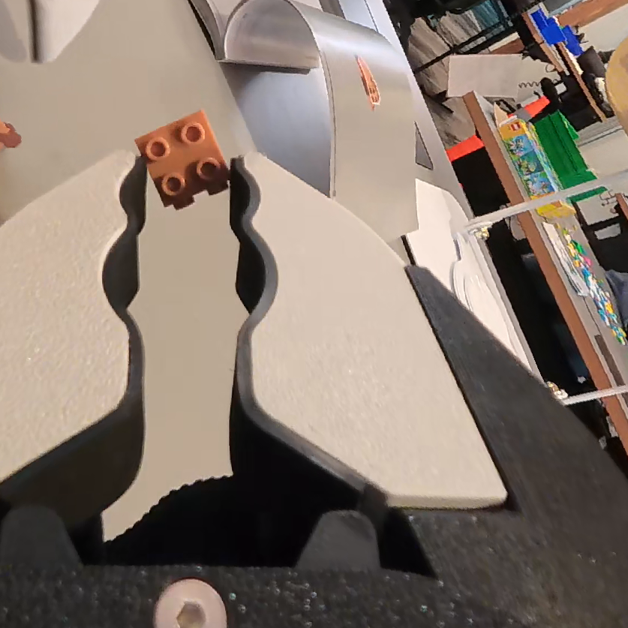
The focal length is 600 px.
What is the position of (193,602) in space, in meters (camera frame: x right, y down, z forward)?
(-0.011, 0.024, 0.056)

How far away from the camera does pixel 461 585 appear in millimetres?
66

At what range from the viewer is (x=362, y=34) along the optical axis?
34.4 centimetres

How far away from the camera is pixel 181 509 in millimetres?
194

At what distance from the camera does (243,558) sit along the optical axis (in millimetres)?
210

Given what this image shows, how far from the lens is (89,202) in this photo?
0.100 meters

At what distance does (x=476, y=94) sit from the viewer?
169.5 centimetres

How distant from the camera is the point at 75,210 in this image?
98 mm

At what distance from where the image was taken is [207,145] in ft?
0.396

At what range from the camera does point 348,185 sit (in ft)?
1.032

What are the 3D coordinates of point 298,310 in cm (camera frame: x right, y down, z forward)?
(-0.3, -0.1, 8.9)

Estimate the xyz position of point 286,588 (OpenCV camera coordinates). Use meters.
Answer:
(-0.003, 0.023, 0.058)
